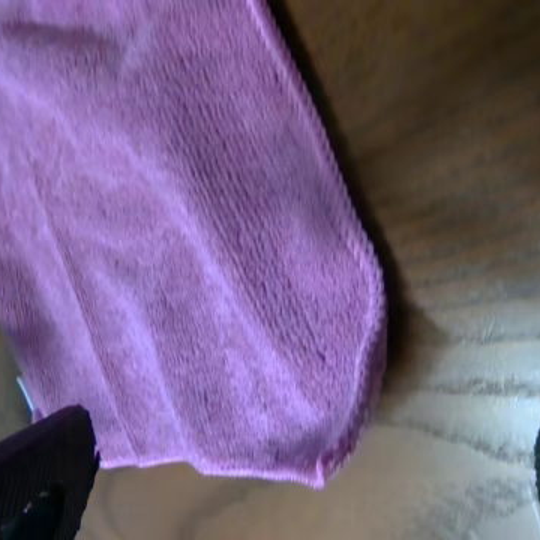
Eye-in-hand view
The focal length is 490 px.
**Question:** would 5 cm of forward travel leave the gripper short of the purple cloth at pixel (162, 246)
**Answer:** Yes

**Question:** Is the purple cloth at pixel (162, 246) left or right of the robot hand?
**Answer:** For the purple cloth at pixel (162, 246), it's left.

